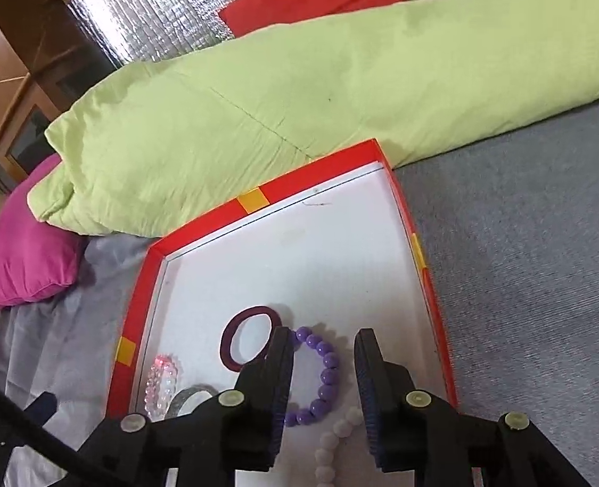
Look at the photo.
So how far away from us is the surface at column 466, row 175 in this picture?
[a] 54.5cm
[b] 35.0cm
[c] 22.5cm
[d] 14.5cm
c
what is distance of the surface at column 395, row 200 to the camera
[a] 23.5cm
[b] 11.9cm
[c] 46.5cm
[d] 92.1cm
a
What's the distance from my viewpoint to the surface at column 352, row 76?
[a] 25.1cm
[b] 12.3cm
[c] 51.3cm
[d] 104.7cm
a
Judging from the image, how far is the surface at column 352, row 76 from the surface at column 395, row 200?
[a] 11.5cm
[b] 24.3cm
a
